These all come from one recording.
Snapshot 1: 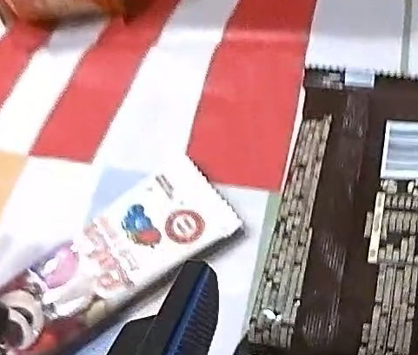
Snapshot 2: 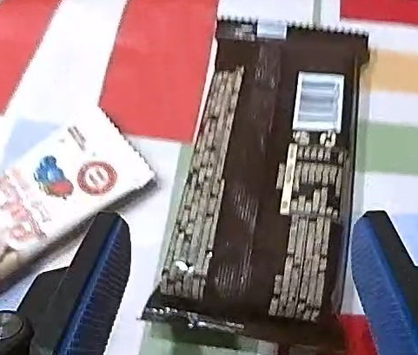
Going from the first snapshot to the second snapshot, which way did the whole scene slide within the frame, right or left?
left

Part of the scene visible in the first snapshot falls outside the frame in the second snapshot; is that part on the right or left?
left

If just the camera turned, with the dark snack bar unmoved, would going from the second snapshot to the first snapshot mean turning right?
no

